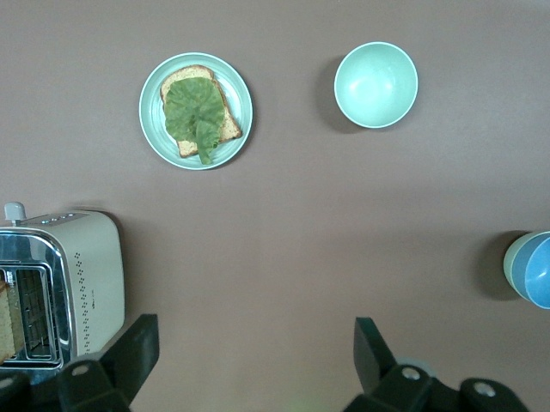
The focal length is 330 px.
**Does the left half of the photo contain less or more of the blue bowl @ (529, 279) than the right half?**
less

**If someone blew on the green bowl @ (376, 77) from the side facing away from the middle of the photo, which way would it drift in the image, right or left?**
left

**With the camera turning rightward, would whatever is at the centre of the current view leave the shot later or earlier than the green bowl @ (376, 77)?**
earlier

